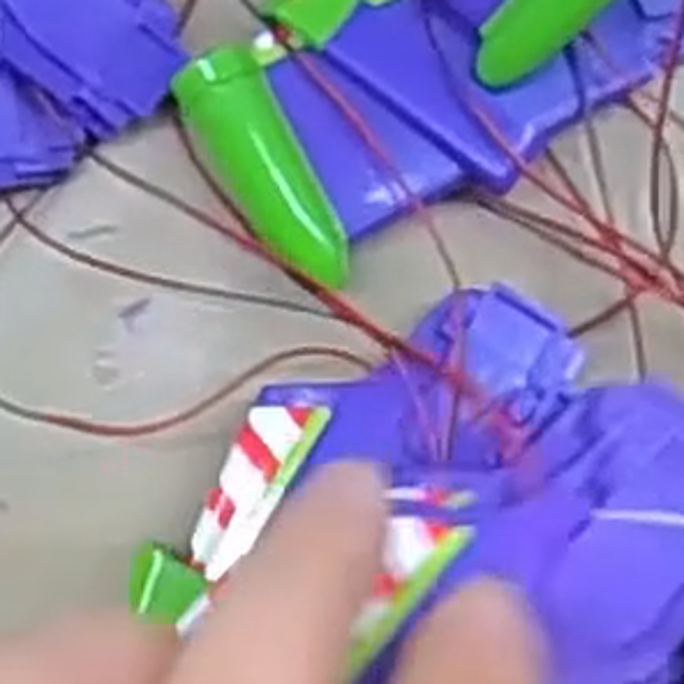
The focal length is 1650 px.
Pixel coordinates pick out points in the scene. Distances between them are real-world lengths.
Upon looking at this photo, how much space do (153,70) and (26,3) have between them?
21 millimetres

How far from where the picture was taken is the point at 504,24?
23.2cm

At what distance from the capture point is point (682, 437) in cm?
21.1

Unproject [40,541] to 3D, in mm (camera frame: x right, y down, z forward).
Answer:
(-44, 29, 243)

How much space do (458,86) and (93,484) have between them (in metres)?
0.08

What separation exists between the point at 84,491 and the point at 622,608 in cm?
8.3

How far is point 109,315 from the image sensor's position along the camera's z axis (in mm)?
245

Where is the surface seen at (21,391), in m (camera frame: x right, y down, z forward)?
(-0.047, 0.007, 0.243)

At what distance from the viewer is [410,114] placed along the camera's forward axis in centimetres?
23.6

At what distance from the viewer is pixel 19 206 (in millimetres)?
241

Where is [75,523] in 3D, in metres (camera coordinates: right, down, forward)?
(-0.039, 0.026, 0.244)

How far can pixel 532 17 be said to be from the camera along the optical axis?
231mm

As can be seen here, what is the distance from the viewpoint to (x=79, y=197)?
9.64 inches

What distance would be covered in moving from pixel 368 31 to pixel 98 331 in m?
0.06

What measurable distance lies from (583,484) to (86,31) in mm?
94

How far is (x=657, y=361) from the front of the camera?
23.8 centimetres

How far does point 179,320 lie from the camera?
0.25 m
